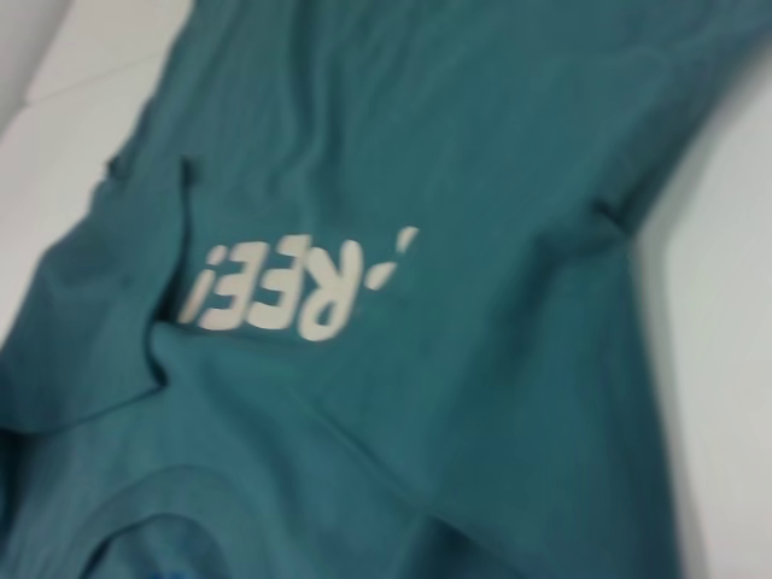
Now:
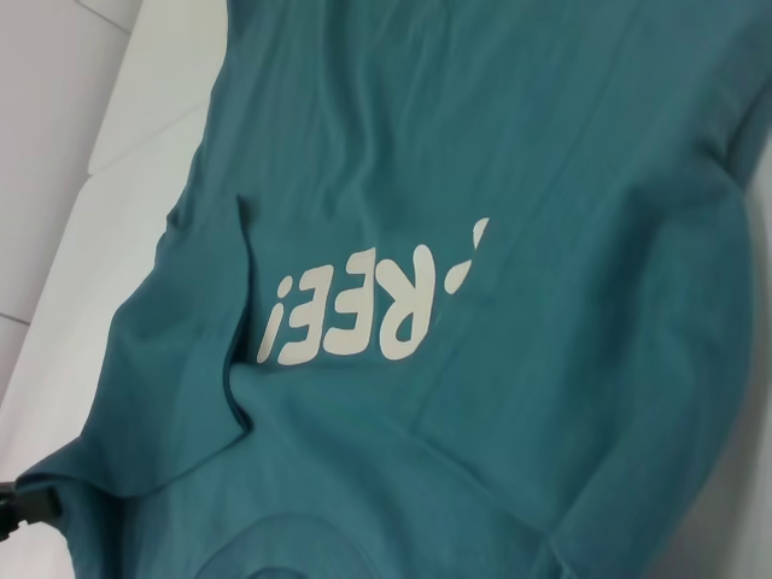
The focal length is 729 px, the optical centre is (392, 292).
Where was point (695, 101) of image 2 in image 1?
[602, 163]
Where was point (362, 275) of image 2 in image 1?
[292, 258]
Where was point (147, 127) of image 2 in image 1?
[96, 67]
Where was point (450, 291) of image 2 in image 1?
[372, 287]
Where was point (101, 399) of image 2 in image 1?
[16, 334]
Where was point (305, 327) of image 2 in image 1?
[231, 297]
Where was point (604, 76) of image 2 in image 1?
[534, 123]
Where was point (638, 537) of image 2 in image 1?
[493, 522]
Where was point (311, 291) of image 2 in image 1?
[242, 263]
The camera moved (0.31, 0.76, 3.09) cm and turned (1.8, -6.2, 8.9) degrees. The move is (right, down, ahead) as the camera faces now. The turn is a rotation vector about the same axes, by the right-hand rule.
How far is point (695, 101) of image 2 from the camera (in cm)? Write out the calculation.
Same point in image 1: (602, 163)
Lens distortion: small
Corrected for the turn = (602, 163) rotated by (-1.8, 6.2, -8.9) degrees = (667, 144)
Shift in y = 144 − 101 = 43 px
Pixels from centre = 144 − 292 = -148 px
Depth = (focal length × move down − pixels from centre × move ahead) ÷ shift = (729 × 0.76 − (-148) × 3.09) ÷ 43 = (554.04 − (-457.32)) ÷ 43 = 1011.36 ÷ 43 = 23.5 cm
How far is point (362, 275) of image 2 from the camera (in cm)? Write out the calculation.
Same point in image 1: (292, 258)
Lens distortion: small
Corrected for the turn = (292, 258) rotated by (-1.8, 6.2, -8.9) degrees = (369, 291)
Shift in y = 291 − 275 = 16 px
Pixels from centre = 291 − 292 = -1 px
Depth = (focal length × move down − pixels from centre × move ahead) ÷ shift = (729 × 0.76 − (-1) × 3.09) ÷ 16 = (554.04 − (-3.09)) ÷ 16 = 557.13 ÷ 16 = 34.8 cm
